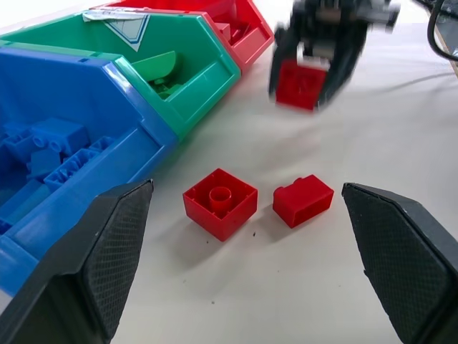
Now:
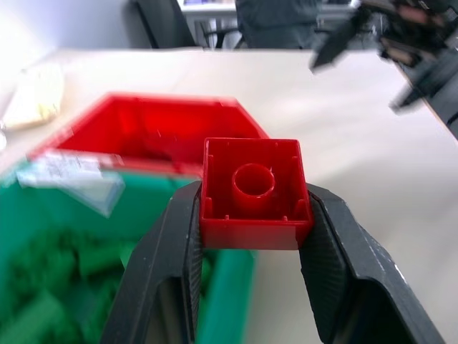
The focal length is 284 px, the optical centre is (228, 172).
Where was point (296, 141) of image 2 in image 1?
moved
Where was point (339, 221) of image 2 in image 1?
on the gripper
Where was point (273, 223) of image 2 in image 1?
on the gripper
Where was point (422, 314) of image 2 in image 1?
on the gripper
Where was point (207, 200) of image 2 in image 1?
on the gripper
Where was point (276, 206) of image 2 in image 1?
on the gripper
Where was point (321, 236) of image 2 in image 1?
on the gripper
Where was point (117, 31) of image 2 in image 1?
out of view
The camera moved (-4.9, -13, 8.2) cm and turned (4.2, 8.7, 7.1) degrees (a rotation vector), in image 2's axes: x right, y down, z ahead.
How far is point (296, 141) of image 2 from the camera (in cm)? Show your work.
Same point in image 1: it moved, so can't triangulate
Depth by eye ≈ 9.3 cm
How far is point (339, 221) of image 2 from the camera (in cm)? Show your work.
Same point in image 1: it moves with the camera, so can't triangulate
Depth by eye ≈ 6.9 cm
